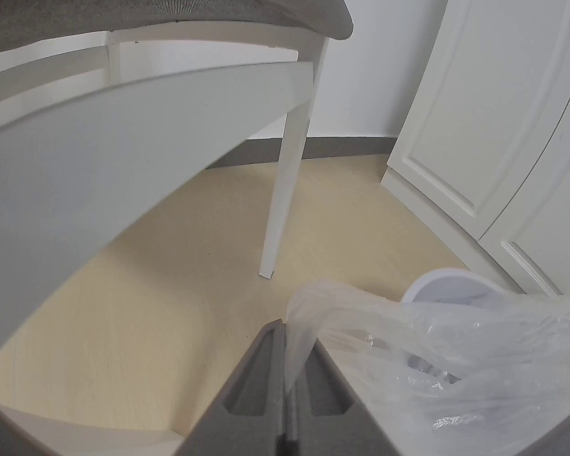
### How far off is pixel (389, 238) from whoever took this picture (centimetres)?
About 62.0 centimetres.

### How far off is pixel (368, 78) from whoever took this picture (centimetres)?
About 70.3 centimetres.

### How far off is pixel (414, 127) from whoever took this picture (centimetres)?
About 62.9 centimetres.

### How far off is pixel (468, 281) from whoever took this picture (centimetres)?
About 23.2 centimetres.

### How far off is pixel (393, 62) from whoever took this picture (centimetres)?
About 68.3 centimetres.

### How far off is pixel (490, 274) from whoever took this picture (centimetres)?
About 51.8 centimetres.

